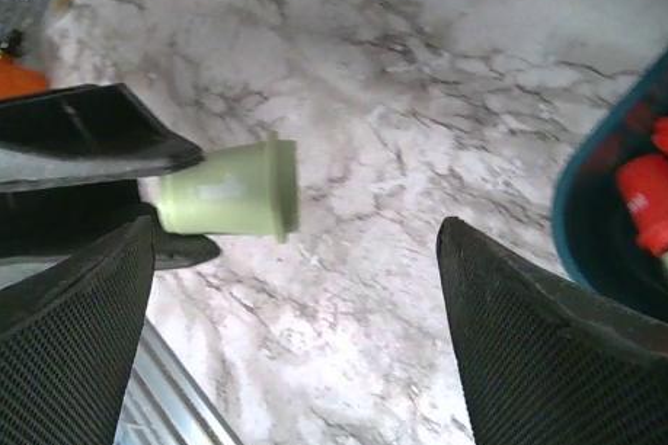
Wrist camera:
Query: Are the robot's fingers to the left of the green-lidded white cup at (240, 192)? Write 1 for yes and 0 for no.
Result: 0
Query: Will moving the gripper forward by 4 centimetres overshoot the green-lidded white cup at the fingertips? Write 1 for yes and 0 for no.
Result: 1
